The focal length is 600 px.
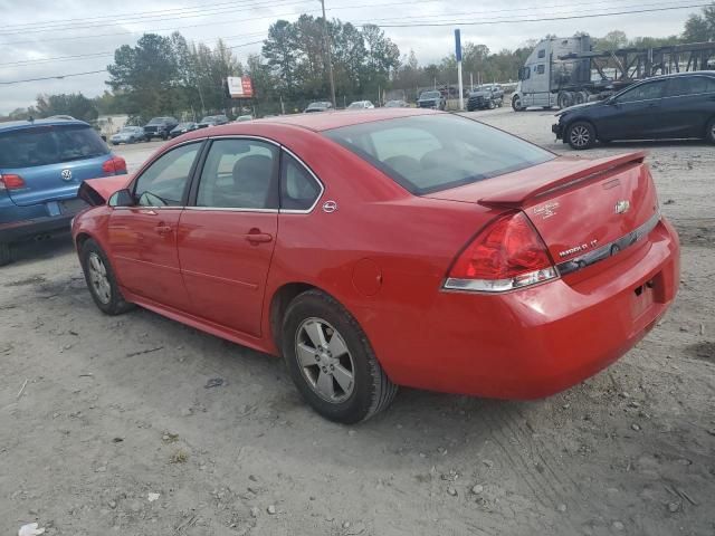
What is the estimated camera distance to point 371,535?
7.89ft

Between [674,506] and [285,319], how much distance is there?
1.98 m

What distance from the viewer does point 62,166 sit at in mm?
7633

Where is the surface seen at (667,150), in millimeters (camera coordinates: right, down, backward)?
(6008, -2284, -11555)

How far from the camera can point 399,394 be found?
11.3 ft

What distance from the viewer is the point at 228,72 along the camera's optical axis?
257ft

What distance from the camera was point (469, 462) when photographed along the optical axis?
2791mm

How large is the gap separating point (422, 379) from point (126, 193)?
2.94 metres

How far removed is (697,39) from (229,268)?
76076 millimetres

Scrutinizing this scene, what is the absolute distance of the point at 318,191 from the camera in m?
3.03

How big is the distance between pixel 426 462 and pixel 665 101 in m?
11.6

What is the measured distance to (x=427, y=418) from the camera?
3191 mm

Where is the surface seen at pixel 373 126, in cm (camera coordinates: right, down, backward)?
(9, -82, -347)

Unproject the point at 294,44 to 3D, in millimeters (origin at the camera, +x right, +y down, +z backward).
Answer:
(-8204, -29115, -77500)

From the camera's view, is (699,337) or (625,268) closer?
(625,268)

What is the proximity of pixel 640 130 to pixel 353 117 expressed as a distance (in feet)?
35.0

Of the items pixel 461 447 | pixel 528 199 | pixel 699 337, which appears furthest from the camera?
pixel 699 337

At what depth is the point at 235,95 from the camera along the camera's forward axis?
65.7 m

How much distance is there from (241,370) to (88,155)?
5433mm

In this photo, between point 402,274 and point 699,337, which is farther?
point 699,337

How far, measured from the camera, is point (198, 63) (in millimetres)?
78188

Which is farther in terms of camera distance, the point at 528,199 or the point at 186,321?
the point at 186,321

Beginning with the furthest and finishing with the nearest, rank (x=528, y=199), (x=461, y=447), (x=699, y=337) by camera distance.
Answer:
1. (x=699, y=337)
2. (x=461, y=447)
3. (x=528, y=199)
